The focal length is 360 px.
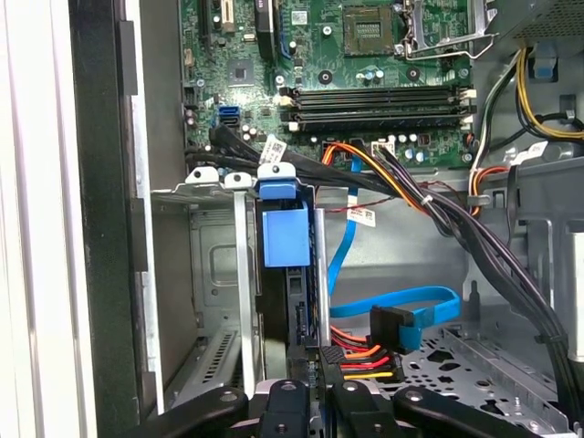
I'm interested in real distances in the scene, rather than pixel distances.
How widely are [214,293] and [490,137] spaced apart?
275 mm

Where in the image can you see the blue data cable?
(422, 294)

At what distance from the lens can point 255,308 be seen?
0.574ft

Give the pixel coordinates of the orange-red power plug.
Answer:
(360,360)

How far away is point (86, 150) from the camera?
14.9cm

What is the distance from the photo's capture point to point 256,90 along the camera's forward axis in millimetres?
306

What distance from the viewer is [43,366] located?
1.077ft

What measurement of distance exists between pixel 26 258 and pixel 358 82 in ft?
1.098

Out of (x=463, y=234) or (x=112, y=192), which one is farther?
(x=463, y=234)

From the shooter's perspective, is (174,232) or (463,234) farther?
(174,232)

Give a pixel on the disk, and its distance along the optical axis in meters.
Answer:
[285,237], 0.168 meters

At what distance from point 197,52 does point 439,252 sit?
276 mm

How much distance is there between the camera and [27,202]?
0.324m

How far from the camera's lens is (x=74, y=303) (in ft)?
1.073

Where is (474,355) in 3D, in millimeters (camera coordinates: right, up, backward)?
(137, -97, -266)

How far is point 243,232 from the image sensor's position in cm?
17.1

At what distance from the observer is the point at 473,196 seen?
29.0 cm

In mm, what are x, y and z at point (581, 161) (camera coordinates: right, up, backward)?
(160, 34, -196)

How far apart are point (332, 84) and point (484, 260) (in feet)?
0.612

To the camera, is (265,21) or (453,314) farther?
(265,21)
